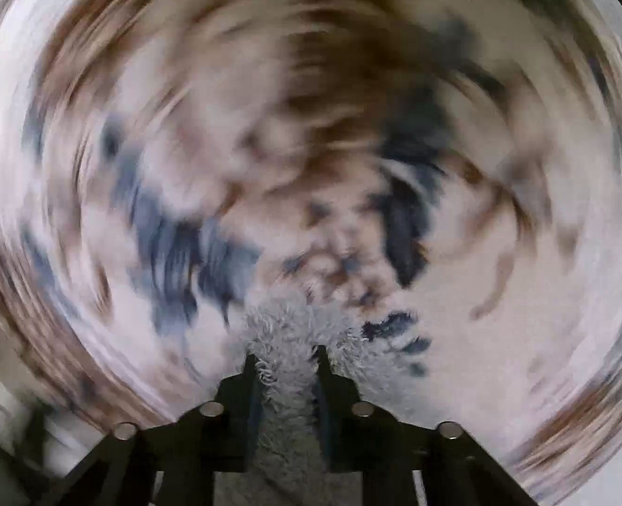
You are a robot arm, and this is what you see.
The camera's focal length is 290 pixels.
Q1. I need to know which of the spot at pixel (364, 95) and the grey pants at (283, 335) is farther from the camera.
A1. grey pants at (283, 335)

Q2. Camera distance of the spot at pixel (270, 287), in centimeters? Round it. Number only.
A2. 9

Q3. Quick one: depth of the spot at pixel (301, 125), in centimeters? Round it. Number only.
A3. 8

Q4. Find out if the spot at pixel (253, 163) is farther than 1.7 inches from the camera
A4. Yes.

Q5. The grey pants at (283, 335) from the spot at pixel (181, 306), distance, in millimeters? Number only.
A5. 40

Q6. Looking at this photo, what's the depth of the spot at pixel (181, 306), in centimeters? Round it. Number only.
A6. 10

